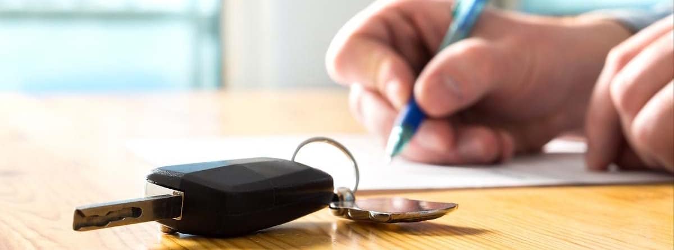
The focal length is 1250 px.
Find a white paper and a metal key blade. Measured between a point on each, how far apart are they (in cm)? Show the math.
White paper: pixel (398, 171), depth ~ 55.5 cm
Metal key blade: pixel (127, 212), depth ~ 36.6 cm
Difference in the image plane ~ 8.9 cm
Depth difference = 55.5 - 36.6 = 18.9 cm
Total distance = sqrt(difference in the image plane**2 + depth difference**2) = sqrt(8.9**2 + 18.9**2) = 20.9 cm
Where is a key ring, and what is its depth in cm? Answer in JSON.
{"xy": [335, 145], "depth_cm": 43.4}
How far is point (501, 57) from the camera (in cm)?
62.5
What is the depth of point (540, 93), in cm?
66.7
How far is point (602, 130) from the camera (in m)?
0.58
